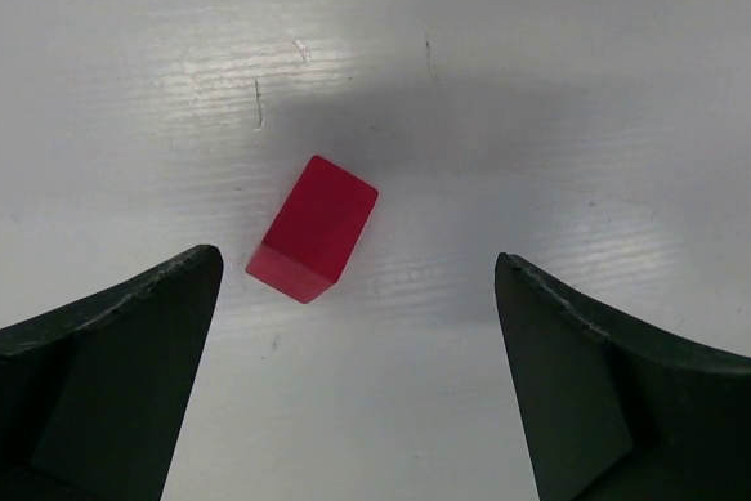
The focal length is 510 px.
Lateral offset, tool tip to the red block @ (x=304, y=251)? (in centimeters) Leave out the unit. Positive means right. -1.9
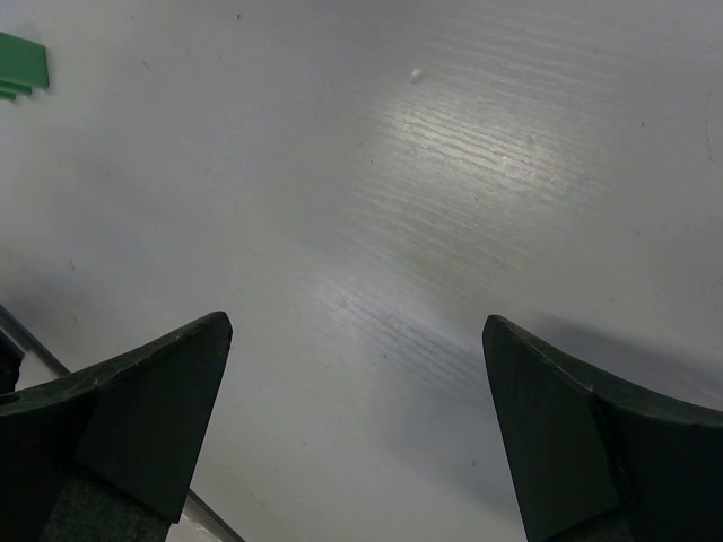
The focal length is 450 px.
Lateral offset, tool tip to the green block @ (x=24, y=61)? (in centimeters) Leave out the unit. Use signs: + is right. -23.6
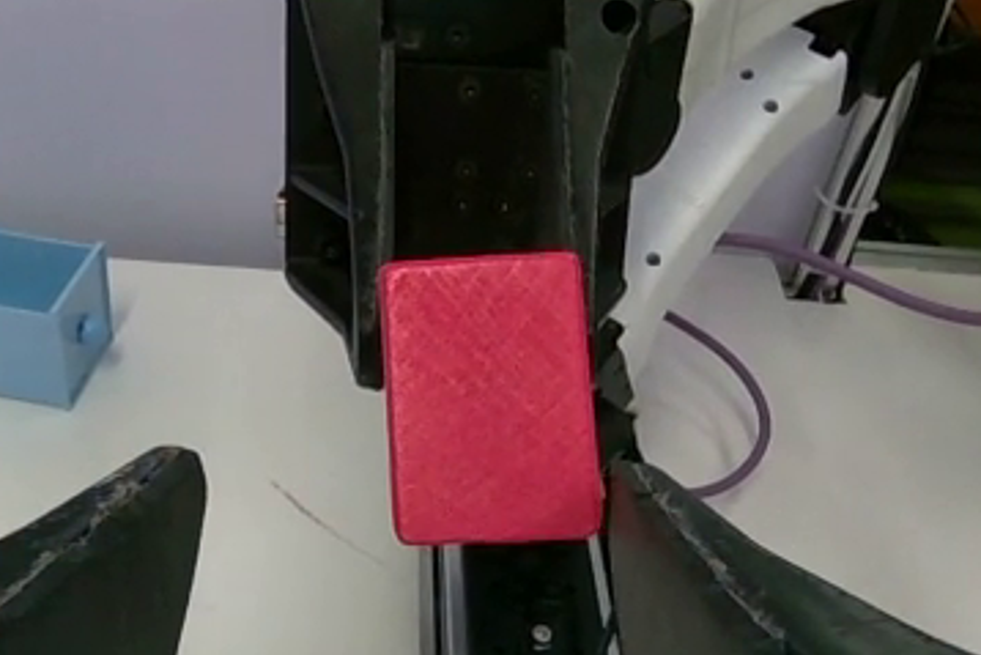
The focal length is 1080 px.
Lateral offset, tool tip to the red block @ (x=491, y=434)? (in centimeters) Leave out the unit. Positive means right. 1.3
